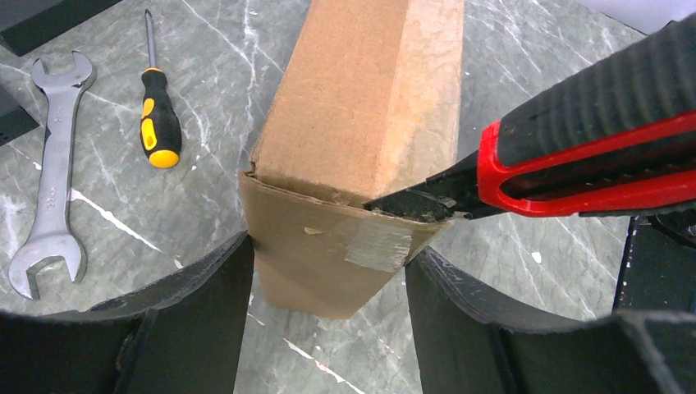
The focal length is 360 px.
Left or right: which way does the black box seen at (34, 20) travel to reach the screwdriver seen at (160, 129) in this shot? -> Right
Relative to the wrench seen at (52, 244), is the gripper on the right or the left in this photo? -> Right
To land on the black box seen at (34, 20), should the screwdriver seen at (160, 129) move up or down on screen? -> Up
The black box seen at (34, 20) doesn't move. Which direction in the frame, up or down, does the wrench seen at (52, 244) have to travel to reach it? -> Up
